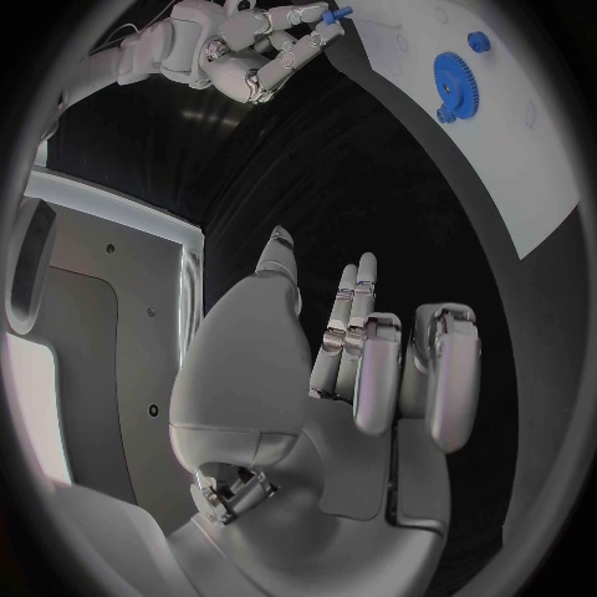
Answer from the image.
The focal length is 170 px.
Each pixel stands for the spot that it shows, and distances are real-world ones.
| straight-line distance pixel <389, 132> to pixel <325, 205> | 33.3 cm |
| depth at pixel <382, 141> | 45.7 cm |
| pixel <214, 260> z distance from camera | 109.1 cm |
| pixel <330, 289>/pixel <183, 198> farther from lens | pixel <183, 198> |
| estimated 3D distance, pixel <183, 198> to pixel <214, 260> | 49.9 cm |
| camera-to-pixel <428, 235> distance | 37.6 cm |
